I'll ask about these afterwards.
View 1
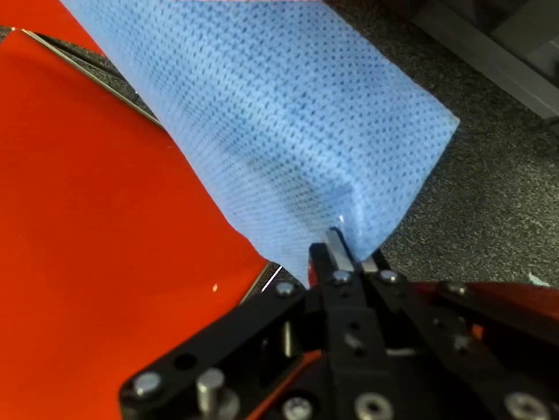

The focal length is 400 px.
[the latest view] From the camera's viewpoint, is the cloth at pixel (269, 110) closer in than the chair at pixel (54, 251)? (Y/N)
Y.
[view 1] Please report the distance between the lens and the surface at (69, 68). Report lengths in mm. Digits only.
495
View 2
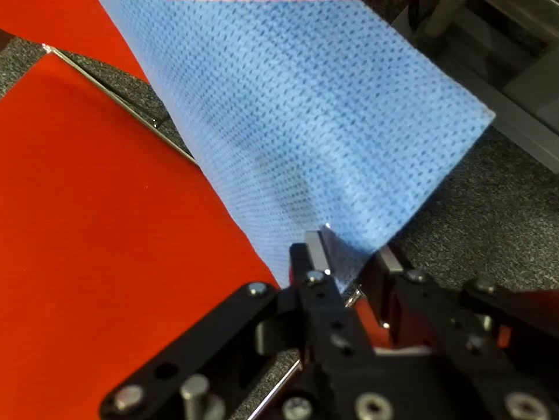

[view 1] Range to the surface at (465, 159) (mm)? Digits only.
896
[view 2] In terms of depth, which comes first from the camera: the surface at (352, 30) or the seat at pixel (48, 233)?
surface at (352, 30)
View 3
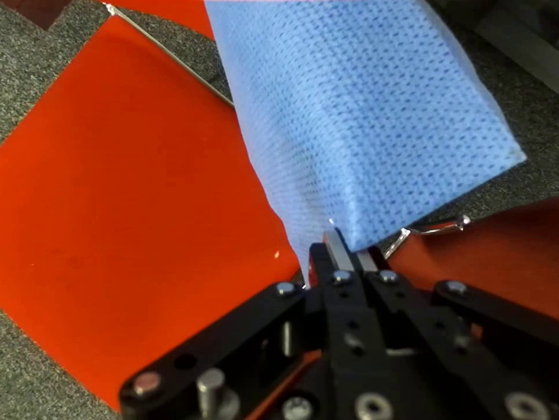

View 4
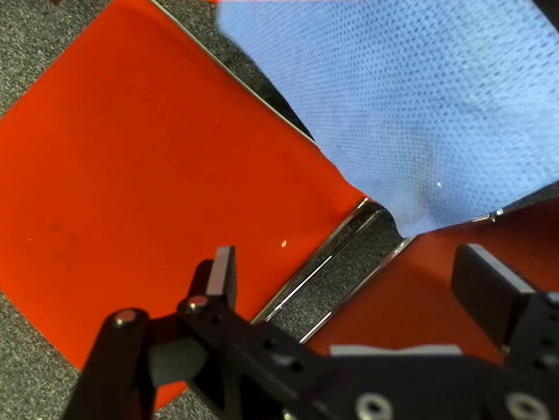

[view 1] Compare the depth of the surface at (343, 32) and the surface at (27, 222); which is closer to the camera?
surface at (343, 32)
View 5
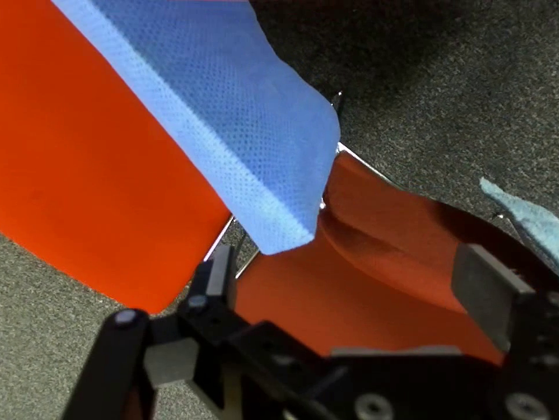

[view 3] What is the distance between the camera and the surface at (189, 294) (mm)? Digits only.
514
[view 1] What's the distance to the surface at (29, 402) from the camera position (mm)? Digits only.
481
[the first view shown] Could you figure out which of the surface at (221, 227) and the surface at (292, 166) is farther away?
surface at (221, 227)
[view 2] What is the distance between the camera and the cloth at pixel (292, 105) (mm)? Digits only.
158
